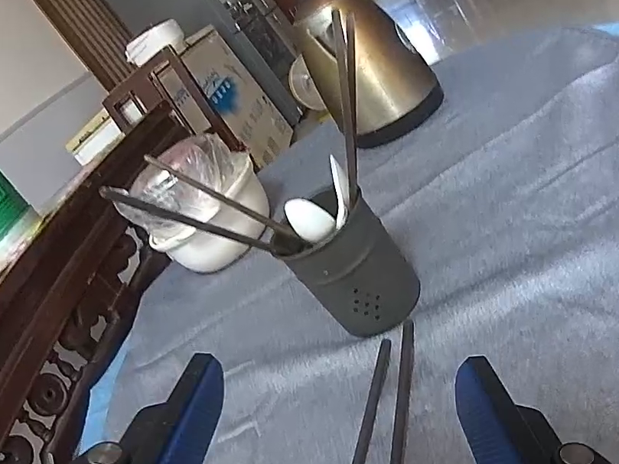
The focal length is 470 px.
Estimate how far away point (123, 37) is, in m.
2.727
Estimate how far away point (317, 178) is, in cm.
66.7
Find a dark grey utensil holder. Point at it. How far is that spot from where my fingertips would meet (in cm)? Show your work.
Where the fingertips would meet: at (338, 367), depth ≈ 12.9 cm
Dark grey utensil holder: at (358, 273), depth ≈ 33.5 cm
Ahead = object depth - fingertip depth = 33.5 - 12.9 = 20.6 cm
Right of the fingertips ≈ 1.6 cm
Down from the fingertips ≈ -1.1 cm
Total distance = √(ahead² + right² + down²) = √(20.6² + 1.6² + (-1.1)²) = 20.7 cm
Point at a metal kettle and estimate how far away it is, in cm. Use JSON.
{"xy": [396, 86], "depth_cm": 58.1}
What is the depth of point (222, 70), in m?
2.373
